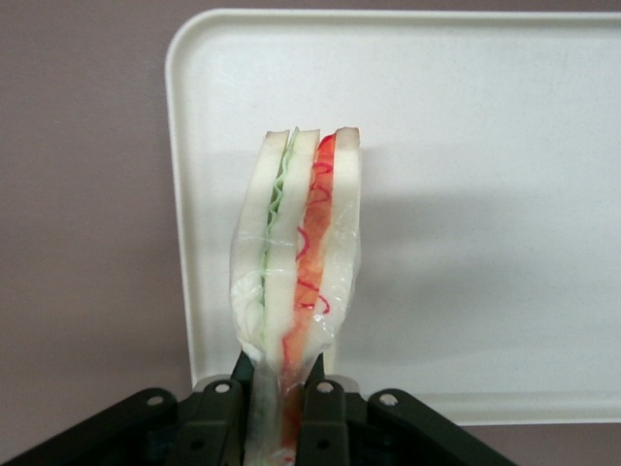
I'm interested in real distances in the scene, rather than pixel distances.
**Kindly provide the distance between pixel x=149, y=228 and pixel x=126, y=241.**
18 mm

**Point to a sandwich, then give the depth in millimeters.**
x=296, y=262, 139 mm

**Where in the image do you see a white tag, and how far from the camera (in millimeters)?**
Not in the image

